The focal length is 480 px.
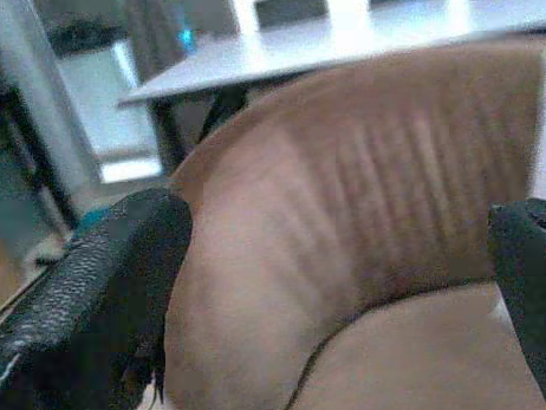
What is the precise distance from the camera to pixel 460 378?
606mm

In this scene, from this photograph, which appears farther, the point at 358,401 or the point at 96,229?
the point at 358,401

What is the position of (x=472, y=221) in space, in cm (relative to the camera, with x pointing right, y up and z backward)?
(31.0, -2.6, -73.1)

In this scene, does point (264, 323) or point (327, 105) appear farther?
point (327, 105)

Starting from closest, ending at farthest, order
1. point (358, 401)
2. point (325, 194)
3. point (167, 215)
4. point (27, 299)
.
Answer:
1. point (27, 299)
2. point (167, 215)
3. point (358, 401)
4. point (325, 194)

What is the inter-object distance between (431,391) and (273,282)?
0.796ft

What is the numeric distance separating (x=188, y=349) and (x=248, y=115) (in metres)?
0.367

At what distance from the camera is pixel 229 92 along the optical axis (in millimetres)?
961

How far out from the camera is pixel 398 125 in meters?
0.732

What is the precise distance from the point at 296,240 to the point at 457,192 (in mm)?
262

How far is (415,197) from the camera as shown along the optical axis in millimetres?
733

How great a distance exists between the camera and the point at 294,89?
0.779 meters

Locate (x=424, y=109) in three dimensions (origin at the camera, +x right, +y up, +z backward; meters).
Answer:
(0.237, 0.148, -0.729)

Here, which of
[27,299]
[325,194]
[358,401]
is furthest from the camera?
[325,194]

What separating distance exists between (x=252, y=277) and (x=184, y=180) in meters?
0.168

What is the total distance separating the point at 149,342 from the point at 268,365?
0.580 metres

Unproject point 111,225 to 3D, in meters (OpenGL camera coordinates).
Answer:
(-0.026, -0.003, -0.080)

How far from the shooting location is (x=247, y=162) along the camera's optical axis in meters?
0.698

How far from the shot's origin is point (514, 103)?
0.698 metres

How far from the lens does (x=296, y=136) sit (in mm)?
732

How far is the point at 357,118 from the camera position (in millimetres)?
738

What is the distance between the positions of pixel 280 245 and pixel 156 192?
59.2 cm

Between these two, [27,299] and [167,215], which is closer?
[27,299]
